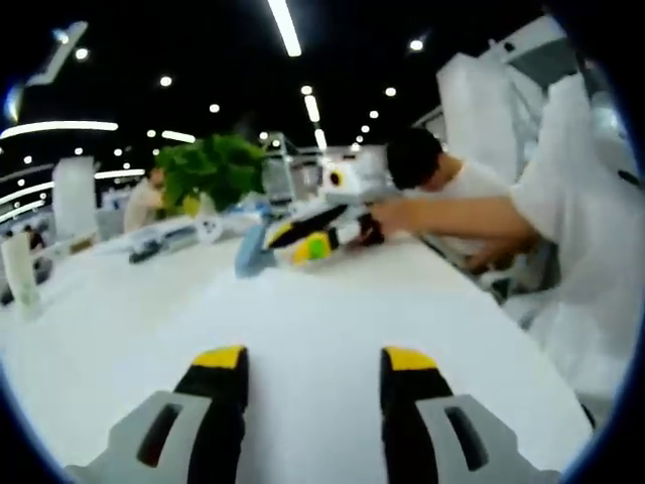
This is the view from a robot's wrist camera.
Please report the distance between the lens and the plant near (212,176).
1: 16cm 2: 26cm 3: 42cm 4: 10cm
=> 3
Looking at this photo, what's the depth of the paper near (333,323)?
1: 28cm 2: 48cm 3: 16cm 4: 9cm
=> 3
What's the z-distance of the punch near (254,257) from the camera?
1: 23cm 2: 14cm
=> 1
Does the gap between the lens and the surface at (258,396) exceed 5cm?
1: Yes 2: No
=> 1
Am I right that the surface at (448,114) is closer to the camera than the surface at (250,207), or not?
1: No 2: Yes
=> 1
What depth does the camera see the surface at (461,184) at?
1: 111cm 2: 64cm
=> 2
